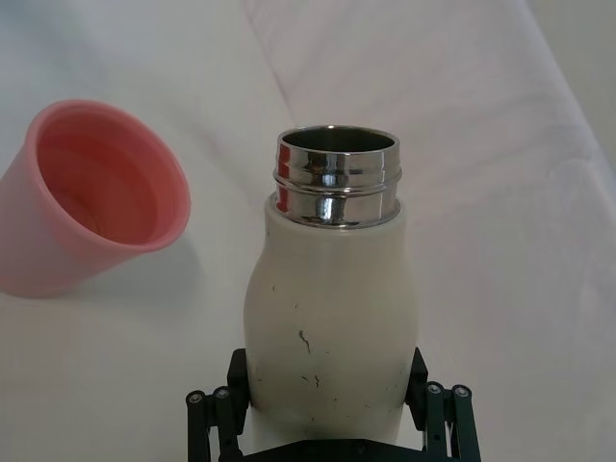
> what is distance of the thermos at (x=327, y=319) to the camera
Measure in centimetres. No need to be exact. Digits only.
12
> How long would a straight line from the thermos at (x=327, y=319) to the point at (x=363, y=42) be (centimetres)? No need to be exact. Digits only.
44
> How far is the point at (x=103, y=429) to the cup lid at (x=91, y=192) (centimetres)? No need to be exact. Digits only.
12
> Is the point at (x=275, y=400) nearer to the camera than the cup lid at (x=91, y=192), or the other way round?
point at (x=275, y=400)
